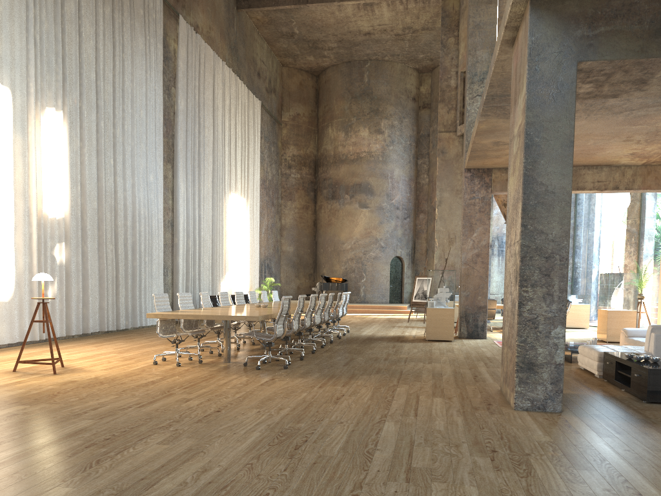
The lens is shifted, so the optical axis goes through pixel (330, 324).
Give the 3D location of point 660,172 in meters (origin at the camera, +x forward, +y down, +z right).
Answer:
(12.12, -3.24, 7.05)

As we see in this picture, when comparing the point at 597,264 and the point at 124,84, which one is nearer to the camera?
the point at 124,84

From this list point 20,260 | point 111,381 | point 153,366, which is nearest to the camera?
point 111,381

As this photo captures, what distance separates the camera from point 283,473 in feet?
11.7

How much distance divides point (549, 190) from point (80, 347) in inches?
326

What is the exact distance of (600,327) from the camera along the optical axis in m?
13.0

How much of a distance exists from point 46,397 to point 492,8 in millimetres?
12095

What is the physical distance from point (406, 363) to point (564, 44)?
4.80 meters

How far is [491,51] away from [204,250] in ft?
32.9

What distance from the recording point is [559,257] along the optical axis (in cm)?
534

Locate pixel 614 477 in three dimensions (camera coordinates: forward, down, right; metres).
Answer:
(3.57, 0.96, 1.79)

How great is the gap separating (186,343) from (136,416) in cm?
628

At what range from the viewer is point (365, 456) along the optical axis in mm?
3943

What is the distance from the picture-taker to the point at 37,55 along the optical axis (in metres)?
10.3

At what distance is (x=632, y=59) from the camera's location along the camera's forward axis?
5.13m

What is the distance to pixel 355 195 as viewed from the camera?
26650 mm

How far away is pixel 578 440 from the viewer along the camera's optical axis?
4450 mm

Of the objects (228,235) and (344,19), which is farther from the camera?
(344,19)

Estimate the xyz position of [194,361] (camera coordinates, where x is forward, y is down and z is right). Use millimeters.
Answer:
(8598, 554, -2060)

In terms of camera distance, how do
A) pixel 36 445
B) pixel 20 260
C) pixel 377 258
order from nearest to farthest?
pixel 36 445 → pixel 20 260 → pixel 377 258

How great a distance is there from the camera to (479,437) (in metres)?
4.48

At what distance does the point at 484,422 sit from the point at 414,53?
79.6ft

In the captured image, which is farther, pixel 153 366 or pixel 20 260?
pixel 20 260
